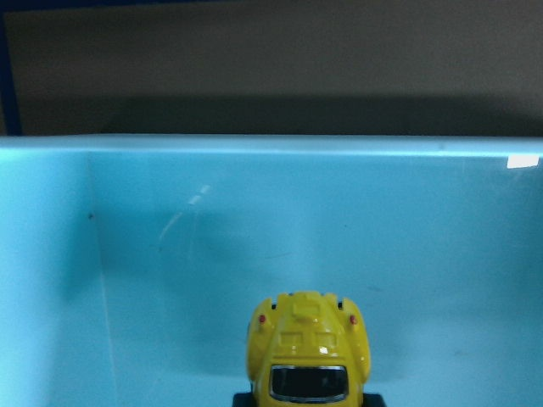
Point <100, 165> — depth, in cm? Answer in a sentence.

Seen from the camera, point <100, 165> lies at a depth of 22.9 centimetres.

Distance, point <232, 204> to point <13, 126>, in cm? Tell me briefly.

Straight-line distance, point <232, 204> to point <13, 126>: 13.7 centimetres.

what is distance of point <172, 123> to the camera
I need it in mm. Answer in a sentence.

Relative to the camera, point <172, 123> sits at a depth of 217 millimetres.

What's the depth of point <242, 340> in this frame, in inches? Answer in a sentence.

Point <242, 340> lies at roughly 9.9 inches from the camera.

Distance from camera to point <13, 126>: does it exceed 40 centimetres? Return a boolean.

false

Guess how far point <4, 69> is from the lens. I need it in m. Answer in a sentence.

Point <4, 69> appears at a camera distance of 0.222 metres.

